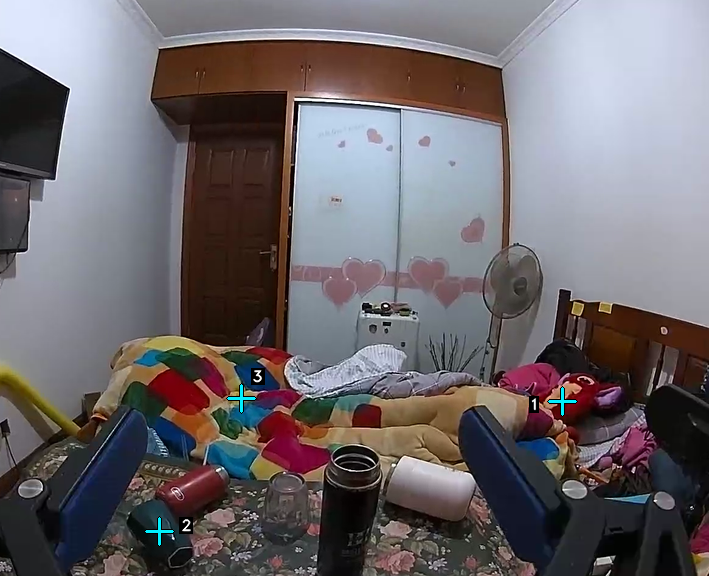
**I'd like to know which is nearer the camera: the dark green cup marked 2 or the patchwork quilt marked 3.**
the dark green cup

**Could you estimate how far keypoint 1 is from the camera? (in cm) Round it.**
111 cm

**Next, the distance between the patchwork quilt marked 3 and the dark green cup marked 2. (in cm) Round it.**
76 cm

